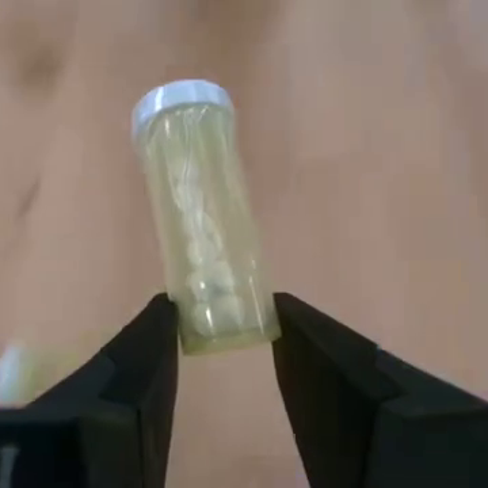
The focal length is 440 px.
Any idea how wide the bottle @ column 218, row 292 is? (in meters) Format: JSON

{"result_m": 0.022}

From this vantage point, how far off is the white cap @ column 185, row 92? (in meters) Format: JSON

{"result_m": 0.109}

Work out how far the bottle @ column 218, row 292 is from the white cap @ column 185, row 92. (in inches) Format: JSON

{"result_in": 2.0}

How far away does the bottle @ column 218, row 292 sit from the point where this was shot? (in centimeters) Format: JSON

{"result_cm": 9.8}

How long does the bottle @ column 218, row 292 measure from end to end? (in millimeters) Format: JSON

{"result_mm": 66}

